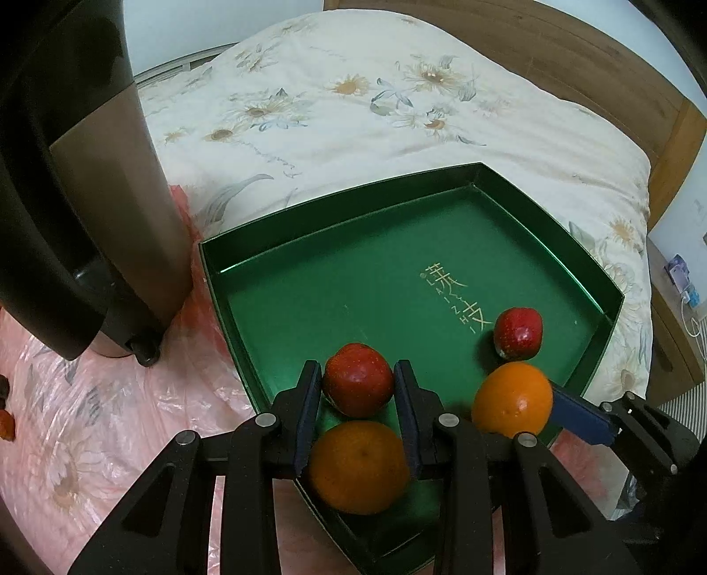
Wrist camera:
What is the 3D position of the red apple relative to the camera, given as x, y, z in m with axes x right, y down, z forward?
(0.002, 0.034, 0.108)
